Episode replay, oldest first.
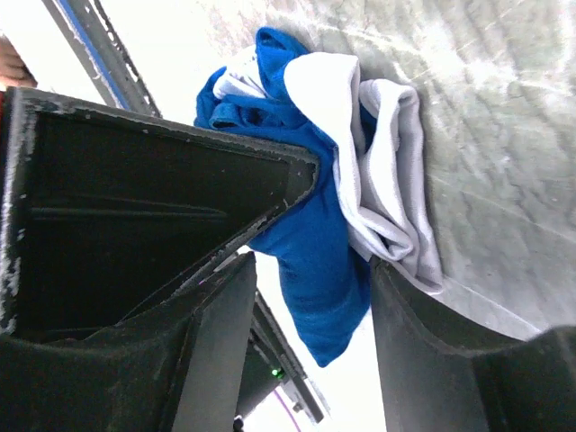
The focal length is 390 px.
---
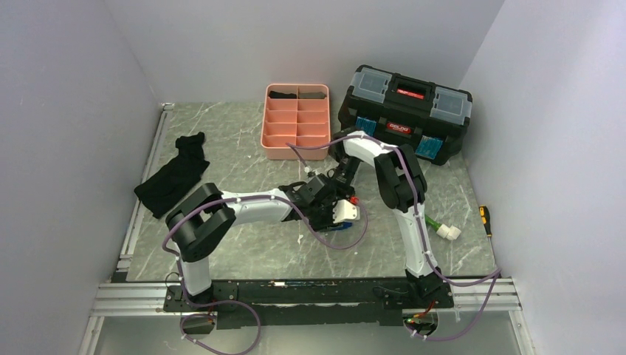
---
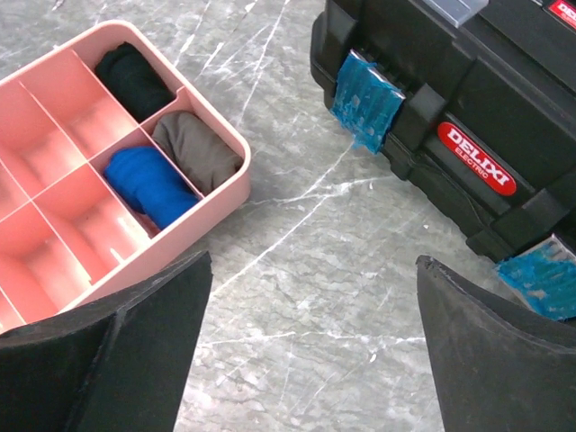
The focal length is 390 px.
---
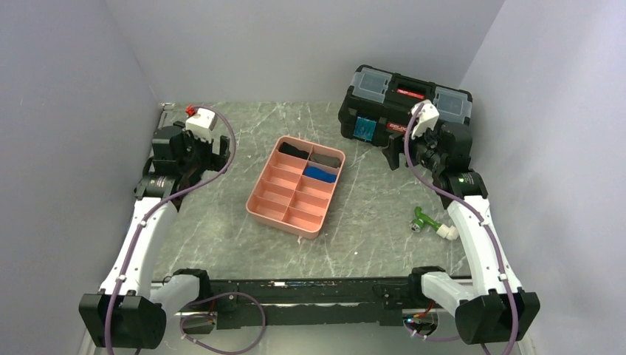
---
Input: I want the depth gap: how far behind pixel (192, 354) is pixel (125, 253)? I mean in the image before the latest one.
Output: 11.7 inches
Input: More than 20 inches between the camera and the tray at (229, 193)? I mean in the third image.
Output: no
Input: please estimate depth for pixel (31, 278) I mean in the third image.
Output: 16.5 inches
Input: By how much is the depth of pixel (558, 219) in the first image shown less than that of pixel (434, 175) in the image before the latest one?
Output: 10.0 inches
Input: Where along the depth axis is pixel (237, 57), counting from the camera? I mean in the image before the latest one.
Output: 20.1 inches
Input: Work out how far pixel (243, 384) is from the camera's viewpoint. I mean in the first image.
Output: 15.0 inches
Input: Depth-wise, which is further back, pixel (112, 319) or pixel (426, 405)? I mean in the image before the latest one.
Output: pixel (426, 405)
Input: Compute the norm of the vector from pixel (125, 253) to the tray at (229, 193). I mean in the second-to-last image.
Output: 5.6 inches
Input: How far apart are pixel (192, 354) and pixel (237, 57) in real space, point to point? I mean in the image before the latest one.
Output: 17.9 inches
